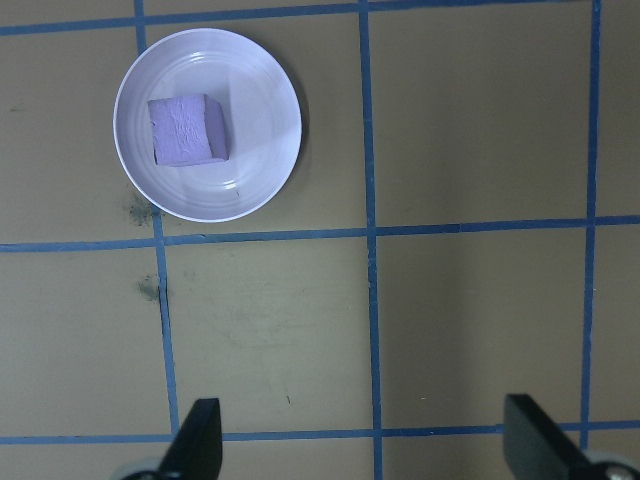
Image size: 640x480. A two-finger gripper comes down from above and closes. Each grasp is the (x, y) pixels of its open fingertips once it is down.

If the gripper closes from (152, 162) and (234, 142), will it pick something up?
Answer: Yes

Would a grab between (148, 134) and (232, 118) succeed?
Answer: Yes

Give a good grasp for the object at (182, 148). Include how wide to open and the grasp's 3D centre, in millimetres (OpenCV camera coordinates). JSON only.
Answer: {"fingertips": [[176, 94], [205, 170]], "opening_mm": 83, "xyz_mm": [-139, -108, 478]}

